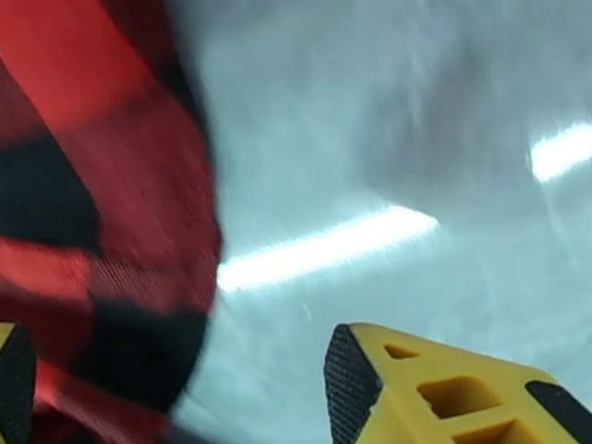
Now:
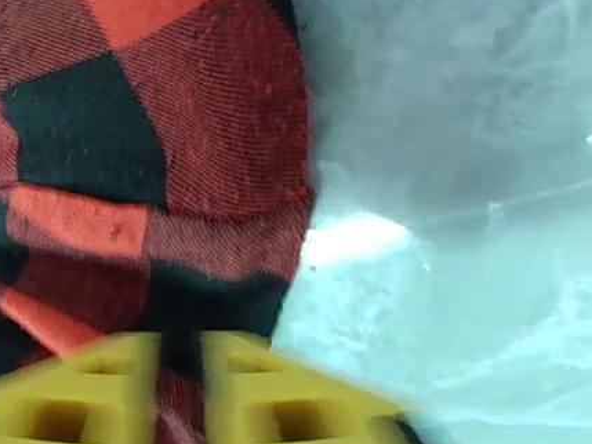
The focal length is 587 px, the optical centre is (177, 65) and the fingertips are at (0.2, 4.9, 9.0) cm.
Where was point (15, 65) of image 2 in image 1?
out of view
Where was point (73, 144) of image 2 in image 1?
[21, 205]
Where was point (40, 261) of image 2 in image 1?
out of view
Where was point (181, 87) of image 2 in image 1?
[109, 163]
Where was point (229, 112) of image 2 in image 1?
[149, 184]
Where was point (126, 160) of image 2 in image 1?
[67, 219]
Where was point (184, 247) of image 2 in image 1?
[121, 290]
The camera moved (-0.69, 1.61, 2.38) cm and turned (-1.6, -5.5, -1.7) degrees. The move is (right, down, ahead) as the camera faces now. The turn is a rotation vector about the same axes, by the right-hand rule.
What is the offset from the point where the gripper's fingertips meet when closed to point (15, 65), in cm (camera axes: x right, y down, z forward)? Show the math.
In image 1: out of view, so can't triangulate
Depth by eye ≈ 11.9 cm
Right of the camera = (x - centre x) · depth / focal length = (15 - 177) · 11.9 / 587 = -3.3 cm
Down from the camera = (y - centre y) · depth / focal length = (65 - 65) · 11.9 / 587 = 0.0 cm
From the fingertips = (right, down, depth) - fingertips = (-3.3, 0.0, 11.9) - (0.2, 4.9, 9.0) = (-3.5, -4.9, 2.9) cm
Is that point where the fingertips would close? no
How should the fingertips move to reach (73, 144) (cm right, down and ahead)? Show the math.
In image 1: (21, 205)
Lens distortion: too large to triangulate
Depth by eye ≈ 11.6 cm
Right of the camera = (x - centre x) · depth / focal length = (73 - 177) · 11.6 / 587 = -2.1 cm
Down from the camera = (y - centre y) · depth / focal length = (144 - 65) · 11.6 / 587 = 1.6 cm
From the fingertips = (right, down, depth) - fingertips = (-2.1, 1.6, 11.6) - (0.2, 4.9, 9.0) = (-2.3, -3.3, 2.6) cm
Is that point where the fingertips would close? no
